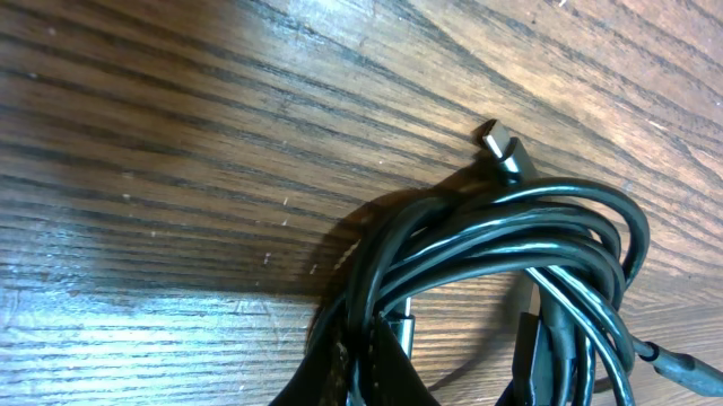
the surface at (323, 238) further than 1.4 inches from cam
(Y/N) Y
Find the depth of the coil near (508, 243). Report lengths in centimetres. Seen from the camera, the coil near (508, 243) lies at a depth of 9.5 centimetres.
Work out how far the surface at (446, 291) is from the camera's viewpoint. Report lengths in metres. From the viewpoint of this photo, the surface at (446, 291) is 0.120 metres away.
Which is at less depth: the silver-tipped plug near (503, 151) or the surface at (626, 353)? Comparing the silver-tipped plug near (503, 151) with the surface at (626, 353), the nearer to the camera is the silver-tipped plug near (503, 151).
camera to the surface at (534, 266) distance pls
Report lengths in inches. The camera is separated from the surface at (534, 266) by 3.9 inches.
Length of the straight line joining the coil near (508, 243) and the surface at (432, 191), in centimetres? The coil near (508, 243) and the surface at (432, 191) sit about 2.4 centimetres from each other.
